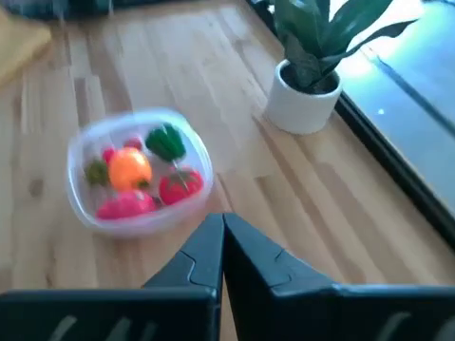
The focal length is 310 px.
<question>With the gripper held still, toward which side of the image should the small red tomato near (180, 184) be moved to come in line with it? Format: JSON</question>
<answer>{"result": "right"}</answer>
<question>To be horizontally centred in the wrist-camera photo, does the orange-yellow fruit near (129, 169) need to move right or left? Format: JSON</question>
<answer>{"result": "right"}</answer>
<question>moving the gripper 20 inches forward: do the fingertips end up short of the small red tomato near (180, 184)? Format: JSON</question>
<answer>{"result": false}</answer>
